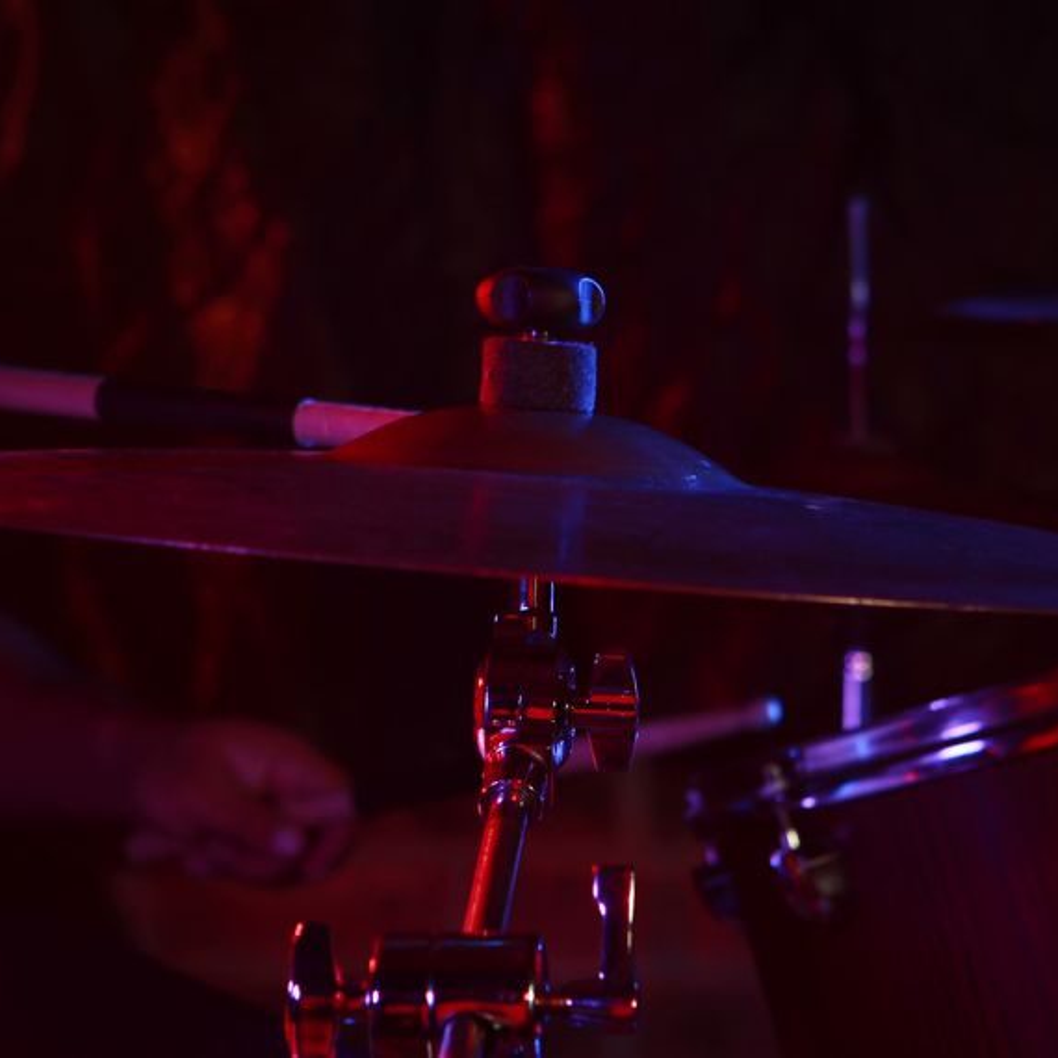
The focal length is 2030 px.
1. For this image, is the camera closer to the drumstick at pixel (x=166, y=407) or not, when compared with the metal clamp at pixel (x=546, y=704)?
No.
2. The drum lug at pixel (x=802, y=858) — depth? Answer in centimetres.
77cm.
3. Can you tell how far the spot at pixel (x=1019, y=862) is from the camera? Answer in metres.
0.73m.
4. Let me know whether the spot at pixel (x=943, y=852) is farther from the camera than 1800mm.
No.
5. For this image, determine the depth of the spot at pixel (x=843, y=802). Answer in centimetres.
77cm.
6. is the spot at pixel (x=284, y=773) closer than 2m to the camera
Yes.
